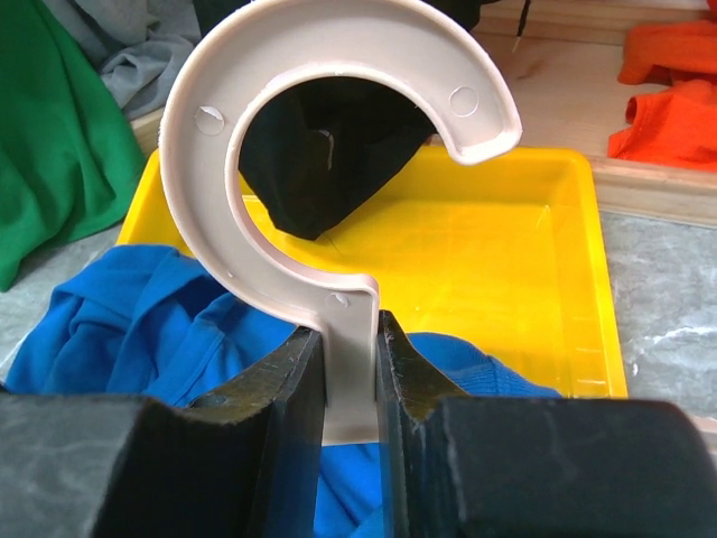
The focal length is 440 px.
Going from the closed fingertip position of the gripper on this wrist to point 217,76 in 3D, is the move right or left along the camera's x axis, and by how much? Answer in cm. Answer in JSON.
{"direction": "left", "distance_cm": 2.7}

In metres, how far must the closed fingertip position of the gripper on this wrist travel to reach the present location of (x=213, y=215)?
0.061

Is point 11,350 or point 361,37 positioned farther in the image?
point 11,350

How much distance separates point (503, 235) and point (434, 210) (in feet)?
0.218

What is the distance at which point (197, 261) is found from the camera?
34.0 centimetres

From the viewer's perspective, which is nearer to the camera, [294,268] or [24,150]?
[294,268]

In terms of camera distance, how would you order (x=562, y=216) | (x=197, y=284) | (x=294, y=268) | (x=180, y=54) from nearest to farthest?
(x=294, y=268) < (x=197, y=284) < (x=562, y=216) < (x=180, y=54)

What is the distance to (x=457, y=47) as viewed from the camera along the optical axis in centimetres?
9.2

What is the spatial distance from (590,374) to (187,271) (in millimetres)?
295

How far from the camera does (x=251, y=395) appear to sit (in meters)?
0.079

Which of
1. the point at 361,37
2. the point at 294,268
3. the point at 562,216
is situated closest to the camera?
the point at 361,37

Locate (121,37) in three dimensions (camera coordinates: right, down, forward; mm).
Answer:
(-231, -215, 409)

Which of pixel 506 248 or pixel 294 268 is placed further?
pixel 506 248

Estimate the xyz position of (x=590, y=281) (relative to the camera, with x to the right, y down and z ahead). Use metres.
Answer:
(0.157, 0.011, 0.307)

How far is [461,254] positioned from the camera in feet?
1.261

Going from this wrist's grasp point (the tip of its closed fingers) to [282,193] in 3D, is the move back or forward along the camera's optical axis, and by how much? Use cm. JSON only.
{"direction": "forward", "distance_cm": 17.8}

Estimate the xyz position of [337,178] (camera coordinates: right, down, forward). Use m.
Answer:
(-0.024, -0.071, 0.355)

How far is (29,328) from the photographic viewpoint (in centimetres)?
39.2

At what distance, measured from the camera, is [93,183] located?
418 millimetres

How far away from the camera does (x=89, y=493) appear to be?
3.0 centimetres

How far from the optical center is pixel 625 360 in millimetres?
336

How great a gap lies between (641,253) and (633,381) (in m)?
0.113

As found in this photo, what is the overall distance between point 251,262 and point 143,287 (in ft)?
0.828

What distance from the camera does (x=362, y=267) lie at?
38.8 cm

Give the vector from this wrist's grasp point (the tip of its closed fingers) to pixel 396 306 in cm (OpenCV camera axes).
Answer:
(2.9, 1.5, 22.0)

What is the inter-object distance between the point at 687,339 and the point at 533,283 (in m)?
0.121

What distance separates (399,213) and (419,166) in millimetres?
51
